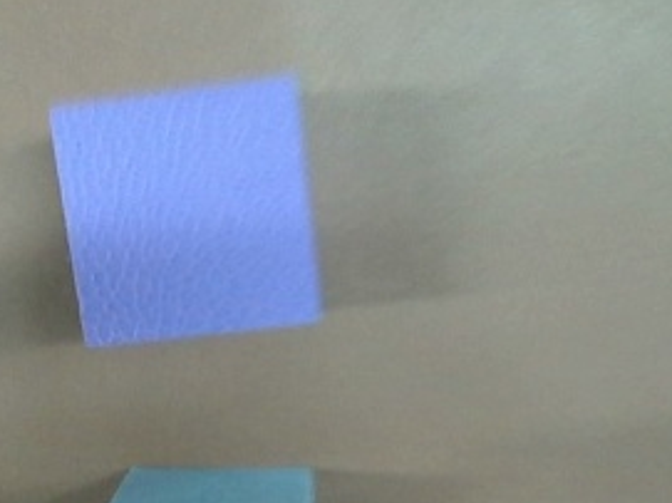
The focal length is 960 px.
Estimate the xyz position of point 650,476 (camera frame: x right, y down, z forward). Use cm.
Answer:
(10.0, 7.3, 31.2)

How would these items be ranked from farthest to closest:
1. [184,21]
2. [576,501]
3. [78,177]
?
[576,501] > [184,21] > [78,177]

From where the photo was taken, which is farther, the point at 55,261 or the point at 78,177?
the point at 55,261

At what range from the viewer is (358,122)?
0.30 metres

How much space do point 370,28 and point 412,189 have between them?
4.9 centimetres

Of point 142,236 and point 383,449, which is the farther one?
point 383,449

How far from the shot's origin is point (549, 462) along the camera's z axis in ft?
1.02

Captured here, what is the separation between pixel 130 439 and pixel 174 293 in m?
0.09

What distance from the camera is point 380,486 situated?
31.0cm

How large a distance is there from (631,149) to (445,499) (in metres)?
0.12

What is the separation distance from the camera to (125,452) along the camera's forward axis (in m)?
0.31

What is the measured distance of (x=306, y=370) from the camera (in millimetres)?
305

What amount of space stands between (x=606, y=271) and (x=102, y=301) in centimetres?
15.5

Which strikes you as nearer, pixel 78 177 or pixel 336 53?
pixel 78 177

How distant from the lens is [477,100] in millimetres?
297

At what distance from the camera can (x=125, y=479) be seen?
29.7cm

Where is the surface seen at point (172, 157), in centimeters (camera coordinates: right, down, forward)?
(-4.0, -2.2, 23.4)

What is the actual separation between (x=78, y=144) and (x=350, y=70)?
9.5 cm

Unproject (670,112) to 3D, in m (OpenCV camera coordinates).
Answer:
(0.097, -0.039, 0.299)

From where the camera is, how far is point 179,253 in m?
0.24

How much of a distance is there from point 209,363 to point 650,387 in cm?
13.8

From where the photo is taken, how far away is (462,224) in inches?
11.85

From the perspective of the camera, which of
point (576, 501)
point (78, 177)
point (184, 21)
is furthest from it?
point (576, 501)
